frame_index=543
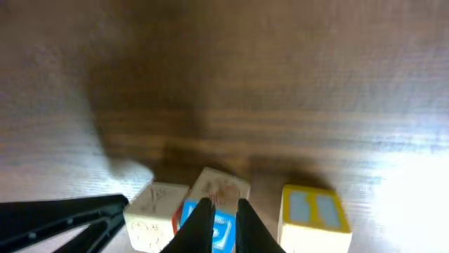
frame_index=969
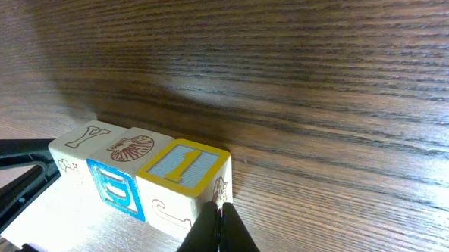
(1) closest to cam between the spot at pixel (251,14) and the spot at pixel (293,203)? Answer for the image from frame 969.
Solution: It looks like the spot at pixel (251,14) is nearer.
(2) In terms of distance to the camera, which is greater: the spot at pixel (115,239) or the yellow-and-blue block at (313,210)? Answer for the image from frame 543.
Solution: The spot at pixel (115,239) is further.
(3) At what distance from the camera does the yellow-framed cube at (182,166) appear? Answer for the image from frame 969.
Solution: Its depth is about 3.9 inches.
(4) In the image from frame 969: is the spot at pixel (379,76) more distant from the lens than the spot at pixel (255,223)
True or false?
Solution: False.
